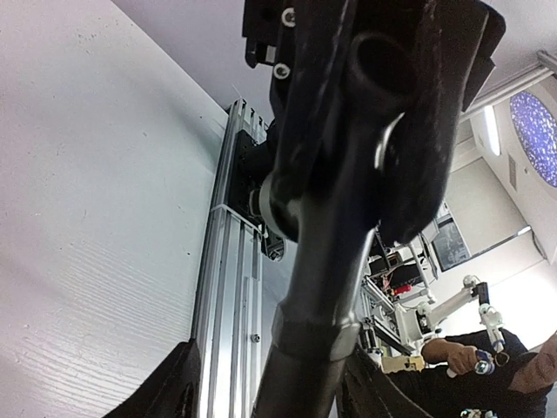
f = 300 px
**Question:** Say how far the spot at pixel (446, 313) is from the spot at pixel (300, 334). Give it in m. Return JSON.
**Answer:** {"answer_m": 1.016}

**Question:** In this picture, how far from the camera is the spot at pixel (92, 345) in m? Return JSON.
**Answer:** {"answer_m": 0.192}

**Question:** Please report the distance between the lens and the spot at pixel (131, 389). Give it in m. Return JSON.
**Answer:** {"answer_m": 0.200}

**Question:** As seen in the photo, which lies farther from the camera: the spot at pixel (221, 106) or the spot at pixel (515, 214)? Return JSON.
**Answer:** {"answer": "spot at pixel (515, 214)"}

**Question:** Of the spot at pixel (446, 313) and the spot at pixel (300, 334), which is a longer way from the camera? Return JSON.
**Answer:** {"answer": "spot at pixel (446, 313)"}

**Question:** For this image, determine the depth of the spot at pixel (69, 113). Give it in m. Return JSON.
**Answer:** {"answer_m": 0.261}

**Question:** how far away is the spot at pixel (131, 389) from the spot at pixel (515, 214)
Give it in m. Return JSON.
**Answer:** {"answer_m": 5.601}

